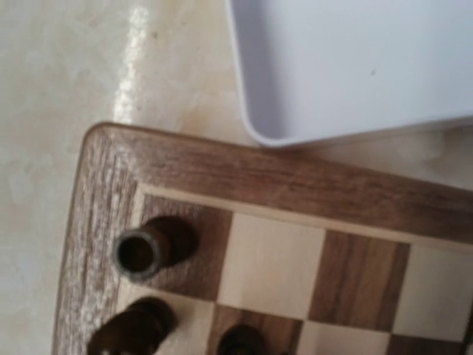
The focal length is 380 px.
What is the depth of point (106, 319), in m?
0.122
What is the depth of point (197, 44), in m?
0.148
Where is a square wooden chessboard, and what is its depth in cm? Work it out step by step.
Pixel: (341, 259)
Edges: (263, 150), (263, 333)
Size in pixels = 333 - 150 = 183 px
Physical size ~ 6.0 cm
Distance = focal length * physical size / size in pixels = 380 * 6.0 / 183 = 12.5 cm
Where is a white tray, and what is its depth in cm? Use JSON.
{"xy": [329, 68], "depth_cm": 14.4}
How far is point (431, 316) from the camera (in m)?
0.114
